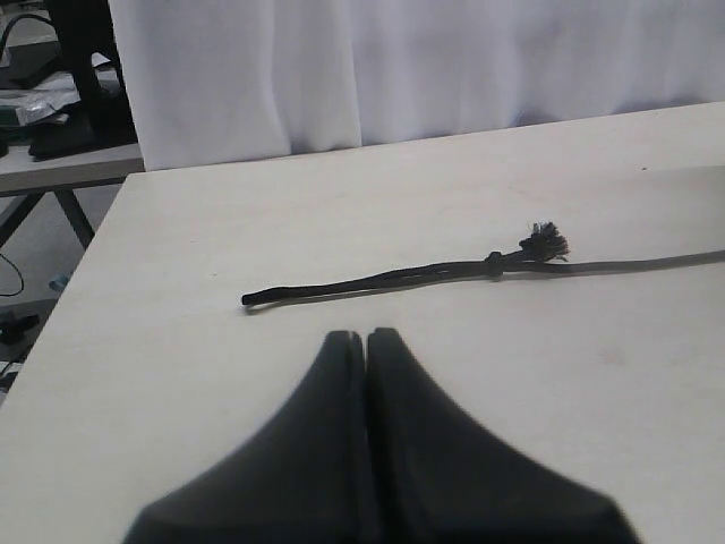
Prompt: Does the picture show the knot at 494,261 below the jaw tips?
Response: No.

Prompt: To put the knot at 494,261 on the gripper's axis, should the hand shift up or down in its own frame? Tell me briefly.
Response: Shift down.

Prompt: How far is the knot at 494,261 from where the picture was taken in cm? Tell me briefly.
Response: The knot at 494,261 sits about 45.4 cm away.

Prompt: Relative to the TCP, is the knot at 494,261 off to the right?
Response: yes

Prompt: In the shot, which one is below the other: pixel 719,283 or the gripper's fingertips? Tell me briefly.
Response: In the shot, the gripper's fingertips are below pixel 719,283.

